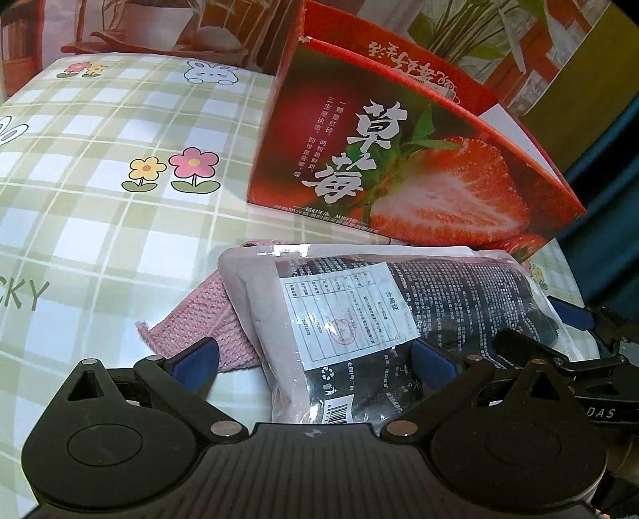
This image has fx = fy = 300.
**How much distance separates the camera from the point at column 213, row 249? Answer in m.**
Looking through the camera, the point at column 213, row 249 is about 0.180 m away.

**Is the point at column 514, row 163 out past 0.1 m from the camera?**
Yes

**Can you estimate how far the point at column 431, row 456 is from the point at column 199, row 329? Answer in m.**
Between the point at column 199, row 329 and the point at column 431, row 456, the distance is 0.130 m.

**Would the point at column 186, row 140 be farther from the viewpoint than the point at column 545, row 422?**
Yes

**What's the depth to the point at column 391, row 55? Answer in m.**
The scene depth at the point at column 391, row 55 is 0.284 m.

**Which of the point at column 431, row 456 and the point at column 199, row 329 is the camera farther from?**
Between the point at column 199, row 329 and the point at column 431, row 456, the one that lies farther from the camera is the point at column 199, row 329.

